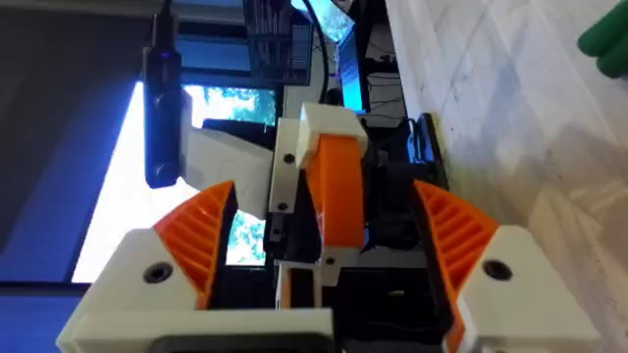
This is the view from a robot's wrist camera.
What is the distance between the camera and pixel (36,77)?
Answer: Approx. 3.09 m
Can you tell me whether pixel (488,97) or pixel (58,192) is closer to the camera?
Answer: Pixel (488,97)
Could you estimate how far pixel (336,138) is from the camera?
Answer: Approx. 0.19 m
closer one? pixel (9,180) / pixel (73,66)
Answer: Pixel (9,180)
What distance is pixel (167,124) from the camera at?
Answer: Approx. 0.31 m
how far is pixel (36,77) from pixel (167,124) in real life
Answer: Approx. 3.69 m
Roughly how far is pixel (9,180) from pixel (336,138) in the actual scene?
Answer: Approx. 3.29 m
